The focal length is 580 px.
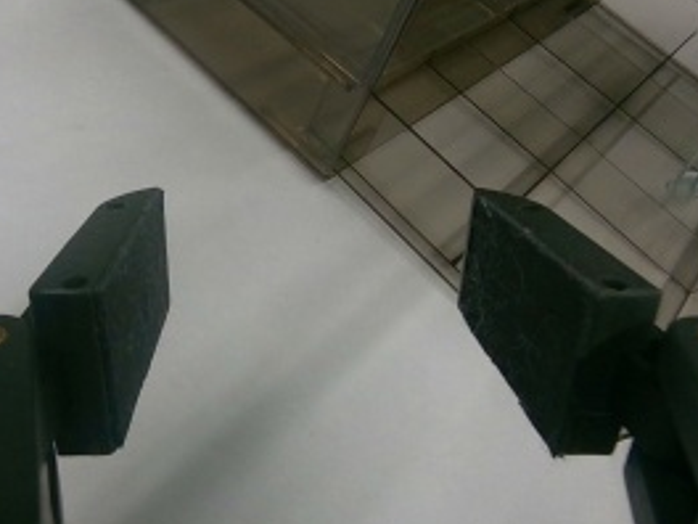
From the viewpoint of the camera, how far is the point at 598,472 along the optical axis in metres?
0.17

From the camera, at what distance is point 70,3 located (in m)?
0.19

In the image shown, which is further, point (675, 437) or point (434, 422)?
point (434, 422)

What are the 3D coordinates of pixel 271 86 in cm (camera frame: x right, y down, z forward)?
(-2.5, -5.6, 17.8)

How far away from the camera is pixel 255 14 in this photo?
0.549 ft

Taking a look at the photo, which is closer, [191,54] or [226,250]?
[226,250]

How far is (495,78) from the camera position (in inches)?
10.16

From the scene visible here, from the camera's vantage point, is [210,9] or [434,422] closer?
[434,422]

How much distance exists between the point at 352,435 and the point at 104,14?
0.17m

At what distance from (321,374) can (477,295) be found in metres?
0.06

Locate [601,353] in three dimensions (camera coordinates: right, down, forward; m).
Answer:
(0.032, 0.012, 0.078)

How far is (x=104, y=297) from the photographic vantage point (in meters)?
0.07

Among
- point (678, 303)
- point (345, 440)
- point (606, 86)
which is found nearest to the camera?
point (345, 440)

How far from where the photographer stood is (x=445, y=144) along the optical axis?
0.723 ft

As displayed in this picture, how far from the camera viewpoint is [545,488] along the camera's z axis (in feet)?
0.51

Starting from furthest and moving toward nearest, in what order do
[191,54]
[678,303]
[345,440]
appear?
[678,303] → [191,54] → [345,440]

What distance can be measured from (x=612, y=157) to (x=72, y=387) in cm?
24.3

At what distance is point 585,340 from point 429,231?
0.381 ft

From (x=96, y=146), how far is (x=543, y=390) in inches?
5.46

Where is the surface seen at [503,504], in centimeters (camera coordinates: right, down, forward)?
(3.7, 6.0, 14.9)

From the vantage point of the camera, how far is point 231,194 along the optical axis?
171 millimetres

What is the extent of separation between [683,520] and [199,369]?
4.00 inches

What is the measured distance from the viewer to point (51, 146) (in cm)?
15.7
